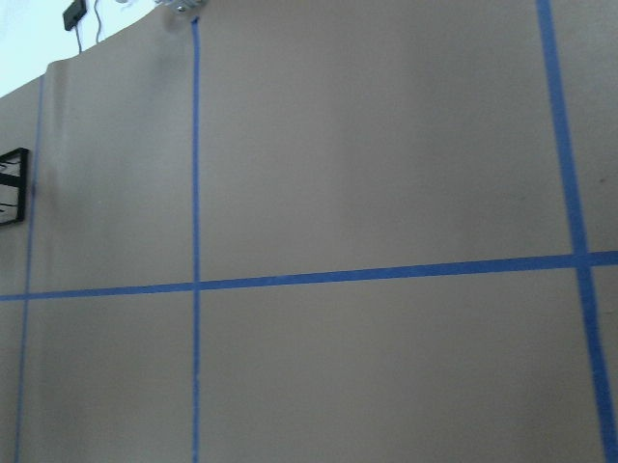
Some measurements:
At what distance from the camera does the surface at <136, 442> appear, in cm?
about 54.4 centimeters
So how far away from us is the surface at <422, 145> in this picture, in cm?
about 39.9 centimeters
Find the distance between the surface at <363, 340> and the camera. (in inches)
about 15.8 inches
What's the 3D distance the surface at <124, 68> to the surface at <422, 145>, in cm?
about 49.7 centimeters
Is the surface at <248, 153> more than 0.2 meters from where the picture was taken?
yes
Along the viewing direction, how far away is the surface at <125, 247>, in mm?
about 609 millimeters
